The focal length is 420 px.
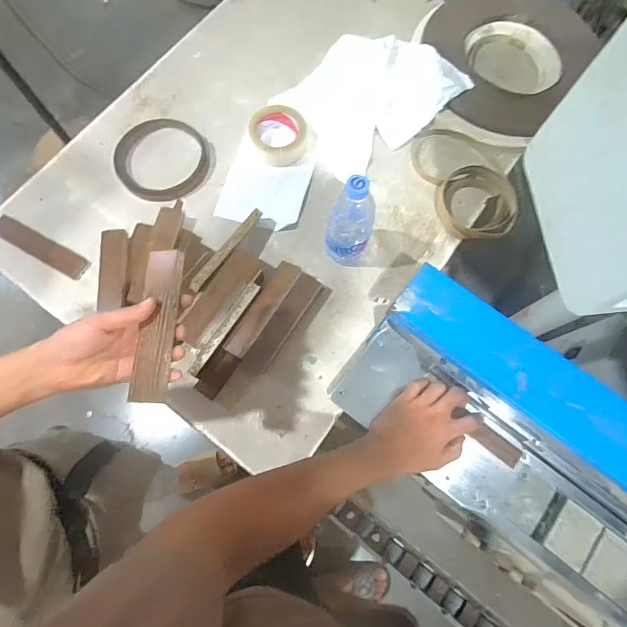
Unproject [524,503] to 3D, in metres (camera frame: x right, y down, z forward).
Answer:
(0.304, 0.274, 0.597)

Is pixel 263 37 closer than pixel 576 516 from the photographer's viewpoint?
No

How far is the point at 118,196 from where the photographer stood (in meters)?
0.76

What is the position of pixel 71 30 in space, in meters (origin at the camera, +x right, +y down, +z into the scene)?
(-1.157, -1.353, 1.983)

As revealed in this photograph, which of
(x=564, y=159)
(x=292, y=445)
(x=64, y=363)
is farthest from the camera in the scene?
(x=292, y=445)

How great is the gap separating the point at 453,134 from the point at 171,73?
57.1 cm

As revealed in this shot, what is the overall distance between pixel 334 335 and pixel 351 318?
1.61 inches

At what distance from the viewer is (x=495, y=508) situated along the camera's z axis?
0.60 m

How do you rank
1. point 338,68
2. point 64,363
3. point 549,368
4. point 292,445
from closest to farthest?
point 64,363
point 549,368
point 292,445
point 338,68

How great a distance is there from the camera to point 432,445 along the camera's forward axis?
0.57 metres

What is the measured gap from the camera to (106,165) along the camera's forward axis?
0.76m

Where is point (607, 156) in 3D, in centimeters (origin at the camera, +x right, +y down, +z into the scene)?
(24.2, -13.0, 34.3)

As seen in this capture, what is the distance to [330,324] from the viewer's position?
2.278 ft

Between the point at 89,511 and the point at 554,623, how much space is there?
1.56 metres

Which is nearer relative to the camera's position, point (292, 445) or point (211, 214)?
point (292, 445)

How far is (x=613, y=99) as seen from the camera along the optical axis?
329 mm

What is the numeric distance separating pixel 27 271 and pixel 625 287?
0.83 metres

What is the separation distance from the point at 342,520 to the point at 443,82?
2.629 feet

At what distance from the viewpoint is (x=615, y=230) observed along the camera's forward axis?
35.1 centimetres

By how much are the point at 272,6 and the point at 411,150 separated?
1.475 ft

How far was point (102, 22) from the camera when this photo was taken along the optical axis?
198.3 cm

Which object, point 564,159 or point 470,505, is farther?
point 470,505

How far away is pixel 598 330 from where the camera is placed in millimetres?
1101
